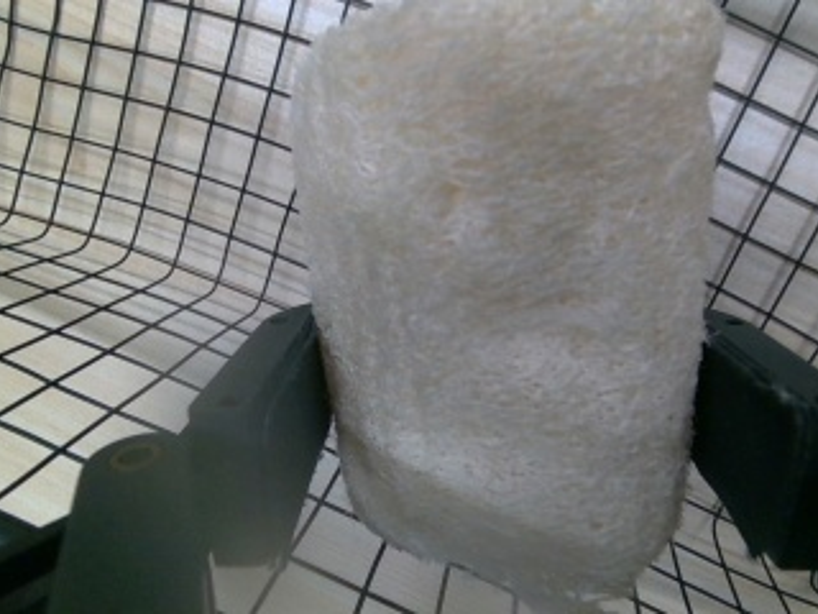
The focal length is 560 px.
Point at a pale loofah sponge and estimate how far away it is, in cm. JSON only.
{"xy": [504, 134], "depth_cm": 6.0}
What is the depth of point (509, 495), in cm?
7.7
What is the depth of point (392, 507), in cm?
8.5
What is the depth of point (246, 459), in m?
0.07
